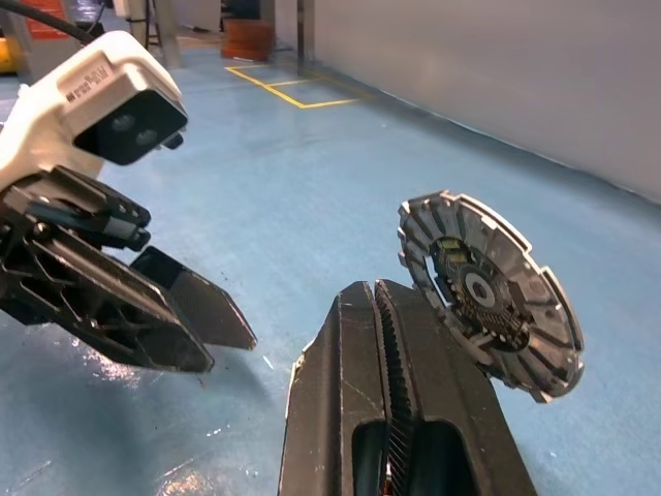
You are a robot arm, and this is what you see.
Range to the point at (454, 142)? The point at (454, 142) appears at a camera distance of 23.0 inches.
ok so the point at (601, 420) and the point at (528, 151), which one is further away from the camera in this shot Of the pair the point at (601, 420) and the point at (528, 151), the one farther out is the point at (528, 151).
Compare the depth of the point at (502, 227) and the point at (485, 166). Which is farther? Comparing the point at (485, 166) and the point at (502, 227), the more distant object is the point at (485, 166).
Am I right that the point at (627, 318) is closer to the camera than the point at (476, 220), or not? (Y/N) N
